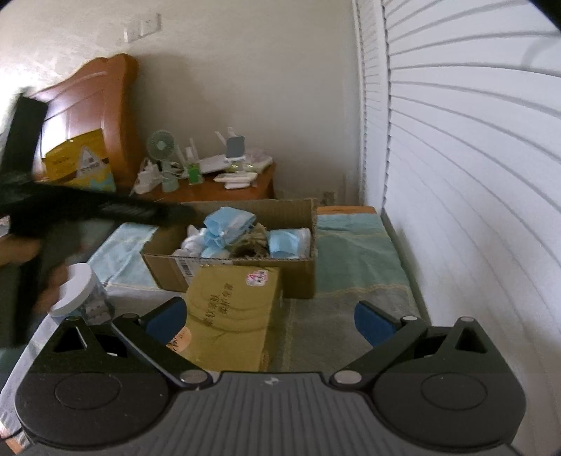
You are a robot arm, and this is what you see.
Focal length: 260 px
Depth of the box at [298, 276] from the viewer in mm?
Approximately 286 millimeters.

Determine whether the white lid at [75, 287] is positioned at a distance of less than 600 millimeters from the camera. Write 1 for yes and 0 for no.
1

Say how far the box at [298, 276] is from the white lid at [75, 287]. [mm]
Approximately 284 millimeters.

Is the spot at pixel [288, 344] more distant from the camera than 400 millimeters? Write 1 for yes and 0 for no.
0

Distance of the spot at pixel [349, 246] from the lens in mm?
Approximately 377 millimeters.

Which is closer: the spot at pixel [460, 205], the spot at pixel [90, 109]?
The spot at pixel [460, 205].

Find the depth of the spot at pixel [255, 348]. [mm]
Approximately 194 millimeters.

